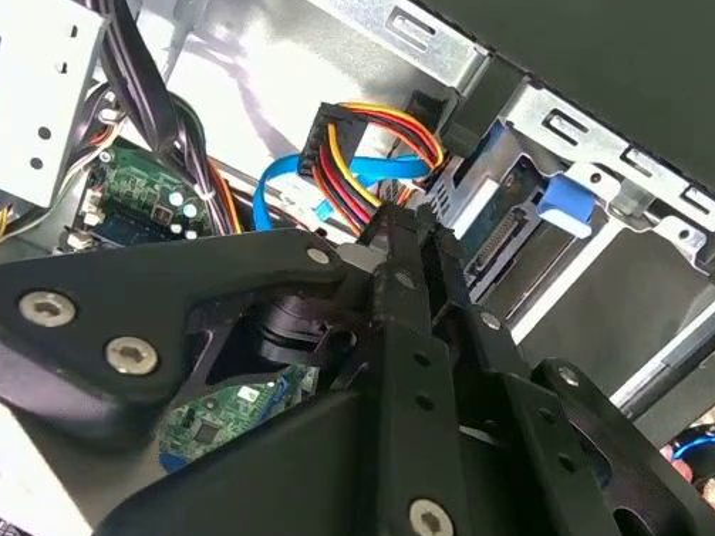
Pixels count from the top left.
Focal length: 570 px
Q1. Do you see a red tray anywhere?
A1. No

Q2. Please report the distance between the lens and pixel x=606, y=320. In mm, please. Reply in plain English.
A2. It's 246 mm away.

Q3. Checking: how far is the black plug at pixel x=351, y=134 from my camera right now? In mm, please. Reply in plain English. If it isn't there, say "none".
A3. Its depth is about 180 mm.

